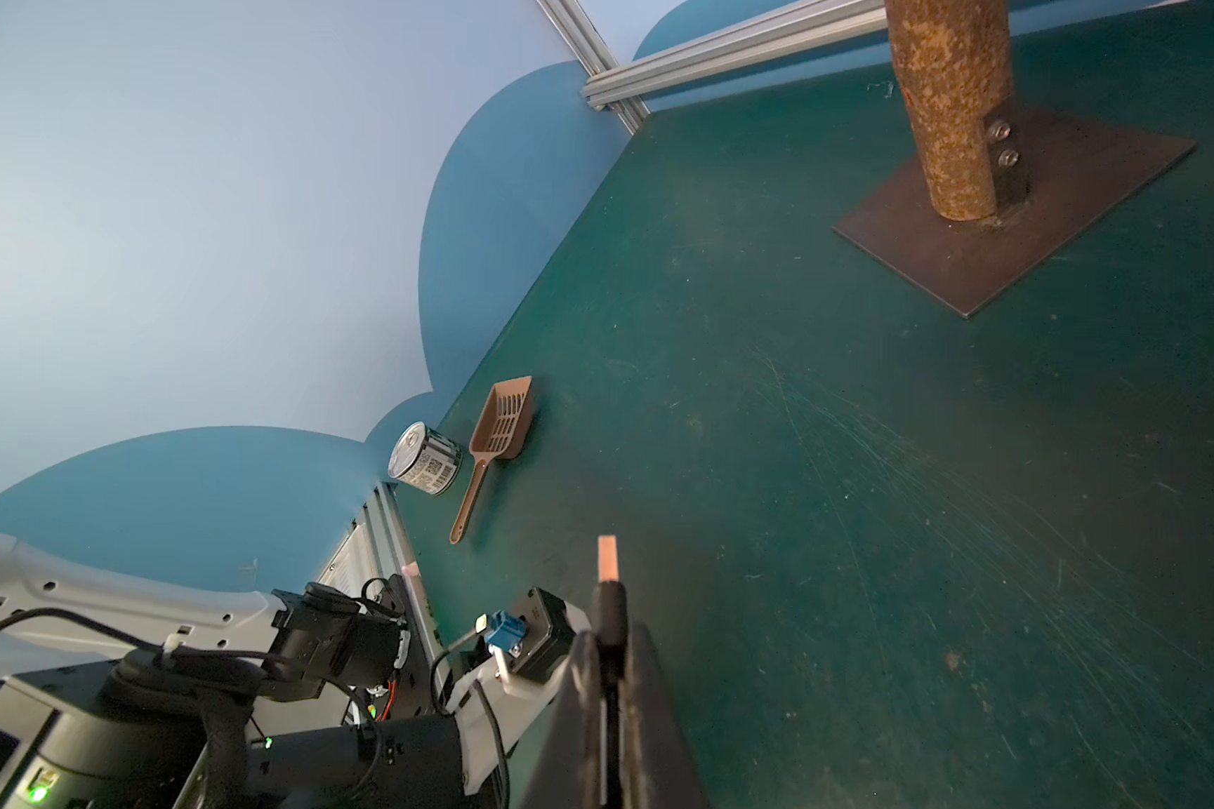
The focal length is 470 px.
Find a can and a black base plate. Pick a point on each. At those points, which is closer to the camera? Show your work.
Can: at (426, 457), depth ≈ 61.7 cm
Black base plate: at (1090, 162), depth ≈ 30.4 cm
Comparison: 30.4 < 61.7
Closer to the camera: black base plate
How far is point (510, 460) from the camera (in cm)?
57.8
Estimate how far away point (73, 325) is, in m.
0.560
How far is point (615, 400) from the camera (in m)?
0.503
